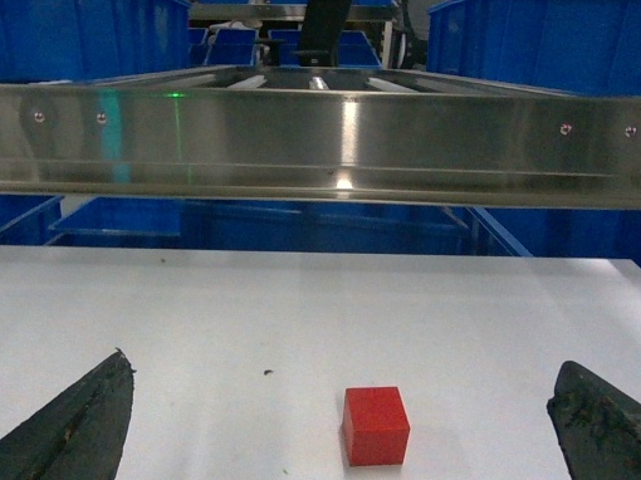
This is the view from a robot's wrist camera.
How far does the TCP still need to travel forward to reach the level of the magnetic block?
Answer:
13.9 centimeters from the fingertips.
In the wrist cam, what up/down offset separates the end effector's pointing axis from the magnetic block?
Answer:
17.1 centimeters down in the wrist view.
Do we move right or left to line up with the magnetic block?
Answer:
Right, that's it.
